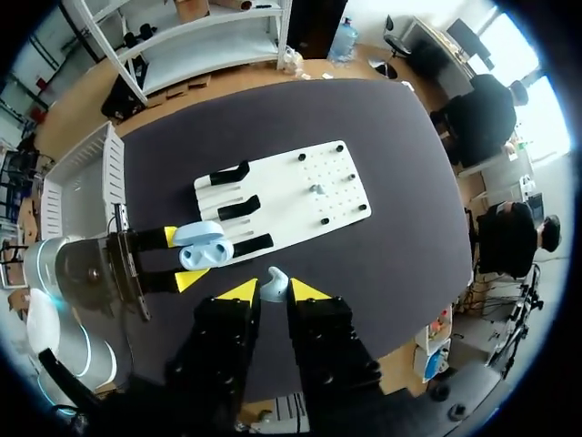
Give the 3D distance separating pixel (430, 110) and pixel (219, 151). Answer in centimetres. approx 216.2 cm
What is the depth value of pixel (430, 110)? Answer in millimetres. About 1319 mm from the camera.
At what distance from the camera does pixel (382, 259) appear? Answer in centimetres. Approximately 33.3 cm.
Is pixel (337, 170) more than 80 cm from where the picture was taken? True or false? False
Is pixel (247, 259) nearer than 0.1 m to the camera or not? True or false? False
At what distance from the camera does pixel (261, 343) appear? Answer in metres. Roughly 0.293 m from the viewpoint.
